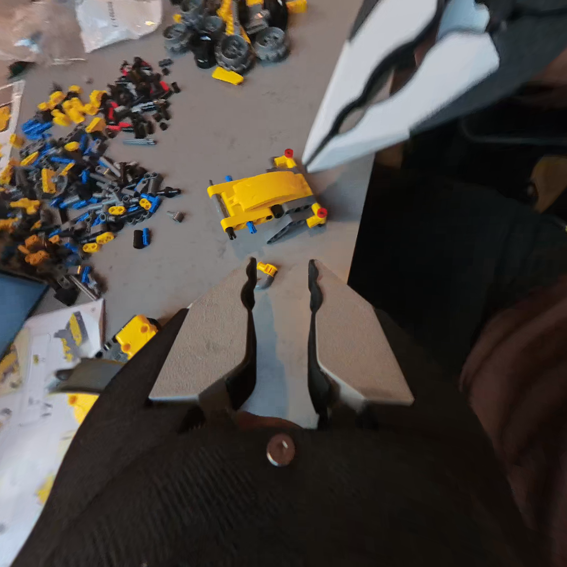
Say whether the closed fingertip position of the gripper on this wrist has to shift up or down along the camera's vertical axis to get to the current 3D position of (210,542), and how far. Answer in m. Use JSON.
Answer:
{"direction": "down", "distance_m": 0.057}

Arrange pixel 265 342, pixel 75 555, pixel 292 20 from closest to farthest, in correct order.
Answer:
pixel 75 555
pixel 265 342
pixel 292 20

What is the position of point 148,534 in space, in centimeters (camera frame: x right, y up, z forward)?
(-2.2, -4.2, 4.0)

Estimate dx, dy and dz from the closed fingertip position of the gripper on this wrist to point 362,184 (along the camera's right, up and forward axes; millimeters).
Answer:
(68, 71, 54)

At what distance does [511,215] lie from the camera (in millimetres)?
261

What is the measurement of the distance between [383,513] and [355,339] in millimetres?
45

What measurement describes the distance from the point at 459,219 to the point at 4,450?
46.5 centimetres

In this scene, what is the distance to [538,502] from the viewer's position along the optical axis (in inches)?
5.71

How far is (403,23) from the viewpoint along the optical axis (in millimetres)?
117

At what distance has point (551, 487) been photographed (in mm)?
140

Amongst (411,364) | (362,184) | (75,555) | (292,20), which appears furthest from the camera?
(292,20)

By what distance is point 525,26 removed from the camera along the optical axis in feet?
0.333

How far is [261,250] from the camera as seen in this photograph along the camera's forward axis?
0.667 feet

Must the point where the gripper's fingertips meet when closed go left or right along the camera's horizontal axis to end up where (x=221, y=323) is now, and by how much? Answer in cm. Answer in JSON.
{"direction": "left", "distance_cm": 2.2}

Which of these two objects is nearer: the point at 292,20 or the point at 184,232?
the point at 184,232

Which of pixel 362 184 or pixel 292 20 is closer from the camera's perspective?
pixel 362 184

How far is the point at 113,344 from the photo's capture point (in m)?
0.171

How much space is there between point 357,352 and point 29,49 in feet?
1.624

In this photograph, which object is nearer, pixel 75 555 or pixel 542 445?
pixel 75 555

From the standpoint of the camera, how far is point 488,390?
0.190 metres

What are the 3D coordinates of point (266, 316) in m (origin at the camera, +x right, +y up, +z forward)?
(-0.013, -0.026, 0.187)

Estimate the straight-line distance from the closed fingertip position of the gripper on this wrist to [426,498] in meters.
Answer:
0.125

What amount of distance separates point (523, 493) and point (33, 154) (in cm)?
53.3

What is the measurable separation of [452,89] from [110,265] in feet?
0.913

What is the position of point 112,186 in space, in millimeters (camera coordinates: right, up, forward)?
(-174, 99, 242)

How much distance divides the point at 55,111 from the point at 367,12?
1.195 feet

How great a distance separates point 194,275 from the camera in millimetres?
206
